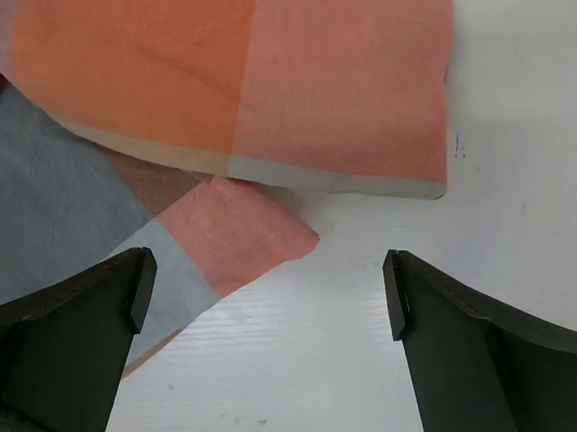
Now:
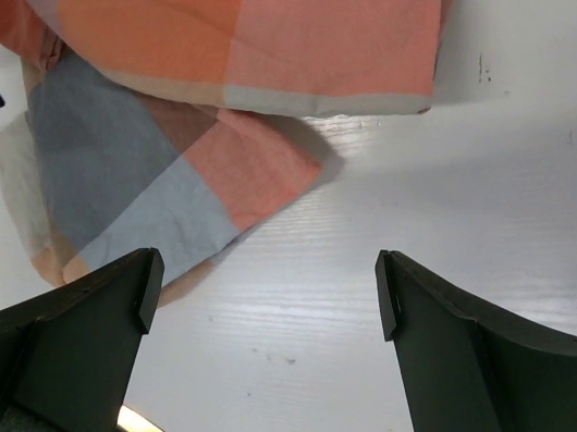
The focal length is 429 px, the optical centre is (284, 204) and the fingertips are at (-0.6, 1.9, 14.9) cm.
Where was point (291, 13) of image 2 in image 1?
[302, 86]
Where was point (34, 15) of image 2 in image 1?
out of view
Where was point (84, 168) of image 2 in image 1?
[23, 230]
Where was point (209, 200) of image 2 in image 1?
[184, 266]
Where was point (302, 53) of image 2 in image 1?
[315, 129]
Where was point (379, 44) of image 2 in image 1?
[393, 128]
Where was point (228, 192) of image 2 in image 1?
[206, 256]
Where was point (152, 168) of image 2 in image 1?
[118, 231]
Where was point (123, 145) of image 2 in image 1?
[79, 205]
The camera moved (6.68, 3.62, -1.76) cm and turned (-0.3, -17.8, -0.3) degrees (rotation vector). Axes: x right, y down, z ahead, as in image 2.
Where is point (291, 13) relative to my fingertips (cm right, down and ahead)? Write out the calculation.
In image 1: (302, 86)
Lens distortion: small
With the camera's turn undone = (302, 86) rotated by (0.3, 17.8, 0.3) degrees = (443, 76)
Shift in x = 443 - 291 = 152 px
Pixels from centre = 443 - 284 = 159 px
Depth = (focal length * move right - pixels from centre * move ahead) / shift = (429 * 6.68 - 159 * (-1.76)) / 152 = (2865.72 - (-279.84)) / 152 = 3145.56 / 152 = 20.7 cm
Right of the camera = (x - centre x) * depth / focal length = (291 - 284) * 20.7 / 429 = 0.3 cm
Down from the camera = (y - centre y) * depth / focal length = (13 - 204) * 20.7 / 429 = -9.2 cm
Offset = (right, down, depth) - fingertips = (0.3, -9.2, 20.7) - (-0.6, 1.9, 14.9) = (0.9, -11.1, 5.8) cm
Is that point where the fingertips would close? no
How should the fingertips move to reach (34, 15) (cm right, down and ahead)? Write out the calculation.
In image 1: out of view, so can't triangulate
Depth ≈ 25.8 cm
Right of the camera ≈ -15.3 cm
Down from the camera ≈ -11.5 cm
Offset = (right, down, depth) - fingertips = (-15.3, -11.5, 25.8) - (-0.6, 1.9, 14.9) = (-14.7, -13.4, 10.9) cm
Is that point where the fingertips would close? no
